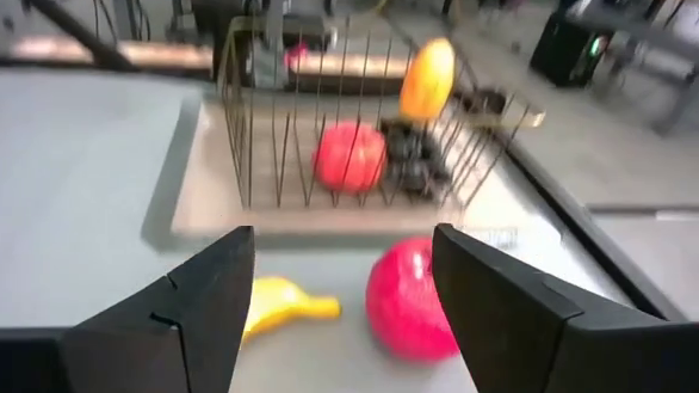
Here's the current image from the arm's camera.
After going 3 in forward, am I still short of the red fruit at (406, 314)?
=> yes
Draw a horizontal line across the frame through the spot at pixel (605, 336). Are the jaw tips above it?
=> yes
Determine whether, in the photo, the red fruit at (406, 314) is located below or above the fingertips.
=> below
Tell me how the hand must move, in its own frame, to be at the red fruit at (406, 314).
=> right: 1.9 in, down: 4.4 in, forward: 4.1 in
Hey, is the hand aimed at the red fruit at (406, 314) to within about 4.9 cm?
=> no
